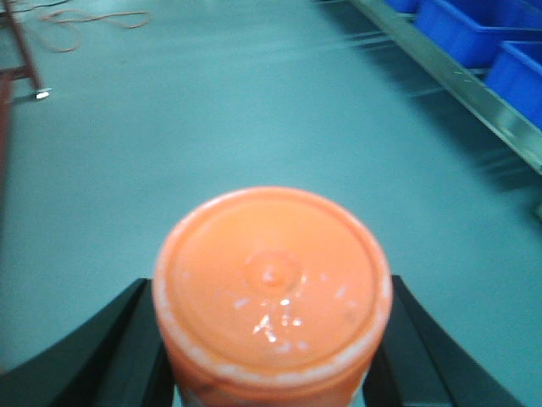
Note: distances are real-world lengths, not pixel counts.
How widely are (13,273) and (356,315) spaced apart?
143.5 centimetres

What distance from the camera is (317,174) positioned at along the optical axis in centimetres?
161.7

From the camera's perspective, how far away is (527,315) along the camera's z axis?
1.263 m

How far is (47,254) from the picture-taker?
52.09 inches

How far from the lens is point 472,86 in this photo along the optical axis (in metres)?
1.496

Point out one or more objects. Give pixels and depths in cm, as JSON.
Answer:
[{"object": "orange cylinder", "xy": [273, 292], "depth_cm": 8.8}]

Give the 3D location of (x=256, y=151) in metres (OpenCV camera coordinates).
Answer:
(-0.020, -0.137, 1.690)

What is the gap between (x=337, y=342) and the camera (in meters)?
0.081

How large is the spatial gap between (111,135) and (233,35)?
97.2cm

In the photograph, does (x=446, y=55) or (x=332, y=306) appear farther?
(x=446, y=55)

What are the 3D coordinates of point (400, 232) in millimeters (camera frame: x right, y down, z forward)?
(475, 163, 1441)

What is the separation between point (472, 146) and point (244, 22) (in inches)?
55.29

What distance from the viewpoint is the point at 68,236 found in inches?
54.12

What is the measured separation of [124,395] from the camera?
0.081 meters

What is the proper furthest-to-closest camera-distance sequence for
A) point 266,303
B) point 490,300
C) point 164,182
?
point 164,182 > point 490,300 > point 266,303

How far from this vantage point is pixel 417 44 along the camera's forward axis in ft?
5.586

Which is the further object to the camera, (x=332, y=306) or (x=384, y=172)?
(x=384, y=172)

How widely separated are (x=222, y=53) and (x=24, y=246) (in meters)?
1.330
